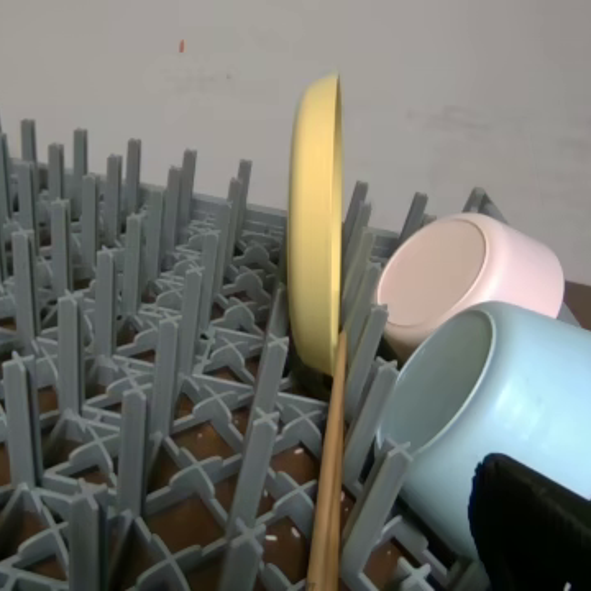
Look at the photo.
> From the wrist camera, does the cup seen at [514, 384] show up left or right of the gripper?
Right.
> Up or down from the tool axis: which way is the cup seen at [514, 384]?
Down.
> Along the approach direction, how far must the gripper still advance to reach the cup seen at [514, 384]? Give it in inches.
3.9 in.
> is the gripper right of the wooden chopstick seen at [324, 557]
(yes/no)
No.
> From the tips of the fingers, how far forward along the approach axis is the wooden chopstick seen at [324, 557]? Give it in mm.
81 mm.
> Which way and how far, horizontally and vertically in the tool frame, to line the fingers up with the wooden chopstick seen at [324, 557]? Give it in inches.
Right 1.8 in / down 4.9 in.
